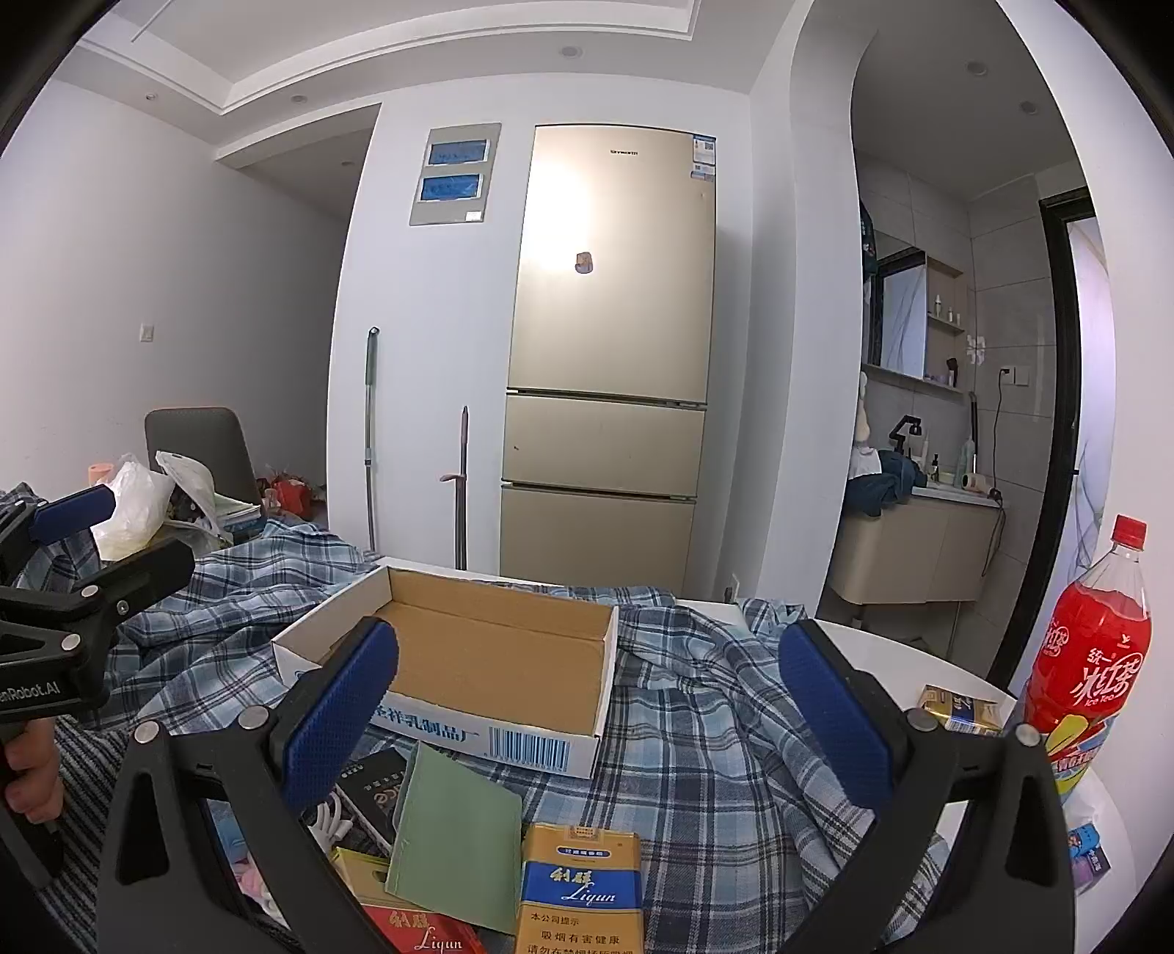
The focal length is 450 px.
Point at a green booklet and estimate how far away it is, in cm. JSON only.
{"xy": [458, 826], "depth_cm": 16.5}
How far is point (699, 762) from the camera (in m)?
0.25
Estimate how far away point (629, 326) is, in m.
1.09
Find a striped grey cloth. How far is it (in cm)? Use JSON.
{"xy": [711, 766], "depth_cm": 24.8}
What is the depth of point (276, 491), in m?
2.46
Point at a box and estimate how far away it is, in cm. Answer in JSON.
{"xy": [580, 875], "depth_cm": 15.1}
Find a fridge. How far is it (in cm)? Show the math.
Pixel: (613, 310)
Edge pixels: (511, 349), (708, 364)
Size in pixels = sqrt((708 - 511)^2 + (364 - 349)^2) = 198 px
Actual size ≈ 50.9 cm
Depth = focal length * actual size / size in pixels = 450 * 50.9 / 198 = 115.7 cm
